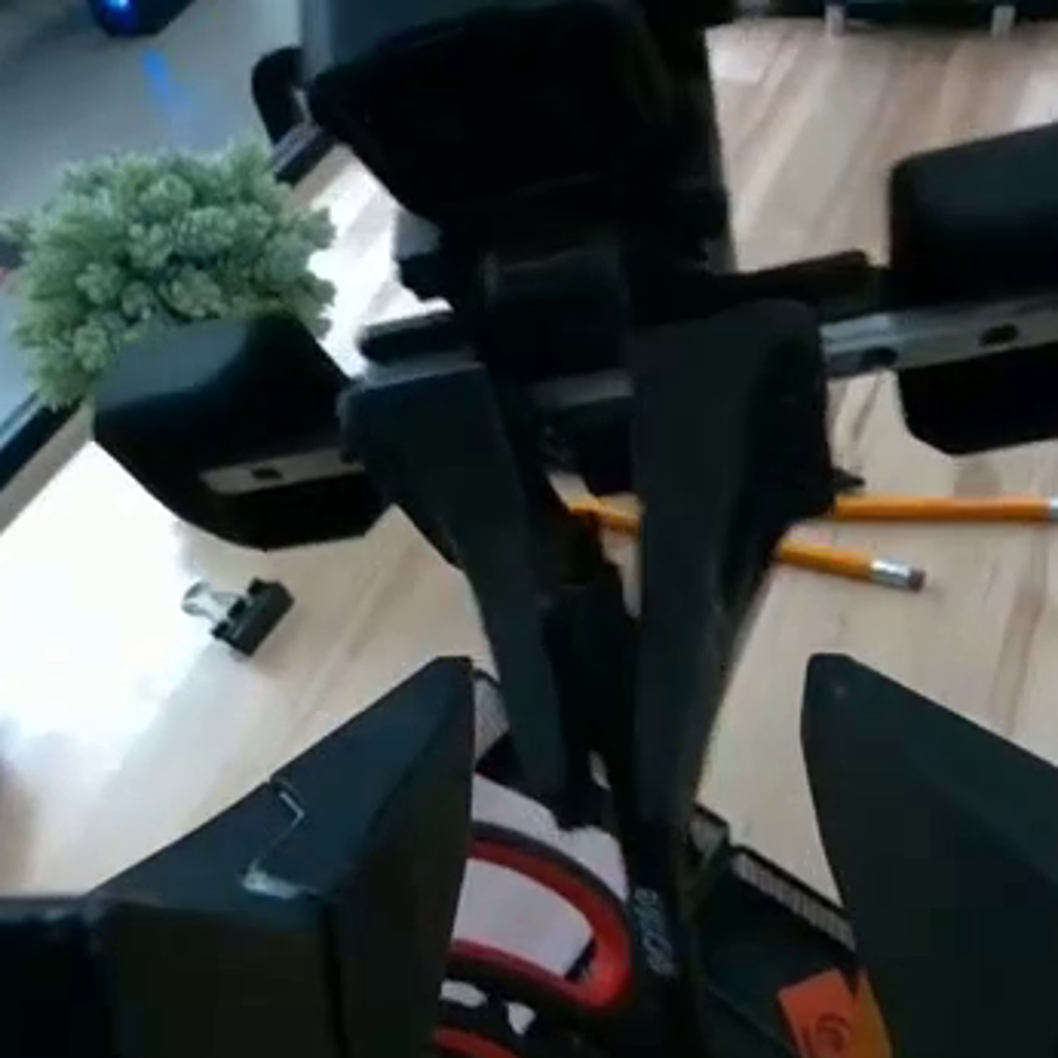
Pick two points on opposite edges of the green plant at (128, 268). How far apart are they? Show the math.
Real size ≈ 13.4 cm
Edges: (22, 301), (315, 211)
Size in pixels = √((315 - 22)² + (301 - 211)²) = 307 px
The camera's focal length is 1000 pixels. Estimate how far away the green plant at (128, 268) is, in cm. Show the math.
Distance from the camera = focal length · real size / size in pixels = 1000 · 13.4 / 307 = 43.6 cm
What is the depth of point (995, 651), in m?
0.360
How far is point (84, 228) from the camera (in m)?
0.415
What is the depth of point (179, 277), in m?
0.422
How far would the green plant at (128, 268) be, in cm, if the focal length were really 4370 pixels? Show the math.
Distance from the camera = focal length · real size / size in pixels = 4370 · 13.4 / 307 = 190.7 cm
